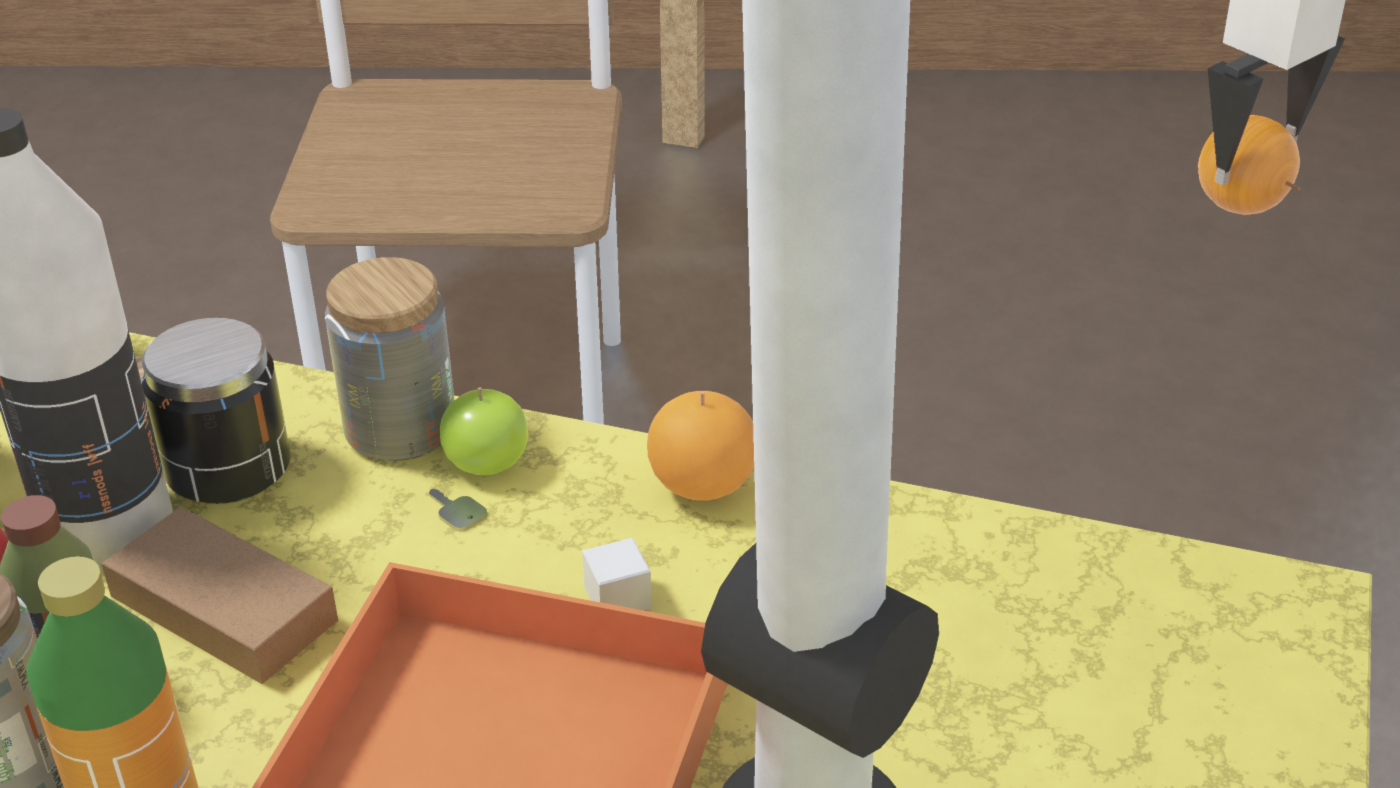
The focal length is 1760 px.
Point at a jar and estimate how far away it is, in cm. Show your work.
Pixel: (215, 410)
Edges: (194, 320), (238, 500)
Span in pixels = √((238 − 194)² + (500 − 320)²) = 185 px
Real span ≈ 12.8 cm
Depth = focal length × real span ÷ span in pixels = 1760 × 12.8 ÷ 185 = 121.8 cm
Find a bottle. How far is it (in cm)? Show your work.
Pixel: (104, 688)
Edges: (34, 699), (164, 664)
Span in pixels = √((164 − 34)² + (699 − 664)²) = 135 px
Real span ≈ 6.6 cm
Depth = focal length × real span ÷ span in pixels = 1760 × 6.6 ÷ 135 = 86.0 cm
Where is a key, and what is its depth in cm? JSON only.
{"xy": [459, 511], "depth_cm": 120.9}
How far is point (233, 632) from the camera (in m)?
1.08
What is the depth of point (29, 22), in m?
3.57
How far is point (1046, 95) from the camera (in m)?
3.51
